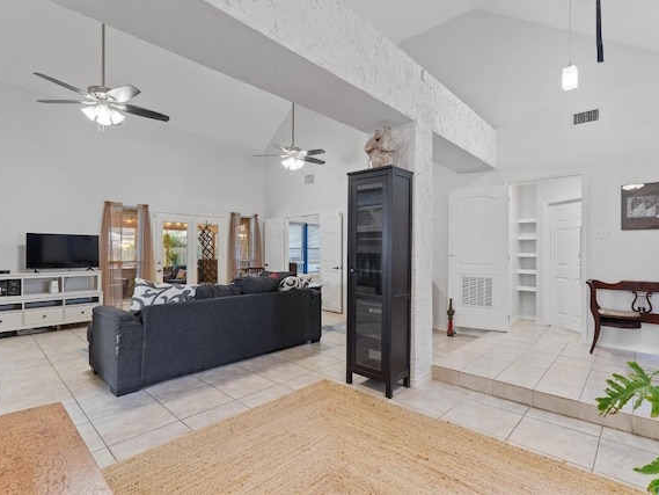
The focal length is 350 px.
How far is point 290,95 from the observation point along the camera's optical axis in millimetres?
2898

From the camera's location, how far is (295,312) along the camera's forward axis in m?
4.61

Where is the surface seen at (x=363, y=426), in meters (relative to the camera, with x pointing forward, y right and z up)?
(2.62, 0.25, -1.34)

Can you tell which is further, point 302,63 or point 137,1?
point 302,63

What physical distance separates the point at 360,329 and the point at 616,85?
4.16 metres

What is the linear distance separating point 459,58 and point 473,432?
186 inches

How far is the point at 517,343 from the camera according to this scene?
4416 mm

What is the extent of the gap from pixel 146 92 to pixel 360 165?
4.20 meters

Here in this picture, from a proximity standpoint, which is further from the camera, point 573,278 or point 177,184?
point 177,184

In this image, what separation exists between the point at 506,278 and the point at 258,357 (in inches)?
138

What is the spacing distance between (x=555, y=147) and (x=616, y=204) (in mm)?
1016

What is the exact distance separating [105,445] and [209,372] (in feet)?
4.58

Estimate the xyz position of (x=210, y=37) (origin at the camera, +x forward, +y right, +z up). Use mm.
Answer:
(2092, -706, 1243)

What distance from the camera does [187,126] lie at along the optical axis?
7575 mm

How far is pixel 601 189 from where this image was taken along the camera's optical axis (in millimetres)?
4246

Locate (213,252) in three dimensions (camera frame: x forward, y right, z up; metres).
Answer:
(8.18, -2.68, -0.11)

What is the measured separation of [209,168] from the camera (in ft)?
26.4

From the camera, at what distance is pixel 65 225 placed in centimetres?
610

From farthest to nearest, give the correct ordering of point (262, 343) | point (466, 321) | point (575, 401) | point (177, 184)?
point (177, 184) > point (466, 321) > point (262, 343) > point (575, 401)

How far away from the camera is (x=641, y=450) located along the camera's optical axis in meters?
2.30

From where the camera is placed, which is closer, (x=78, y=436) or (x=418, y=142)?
(x=78, y=436)

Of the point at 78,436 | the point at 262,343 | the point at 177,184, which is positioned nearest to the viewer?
the point at 78,436

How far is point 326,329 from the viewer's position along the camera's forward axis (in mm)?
5806
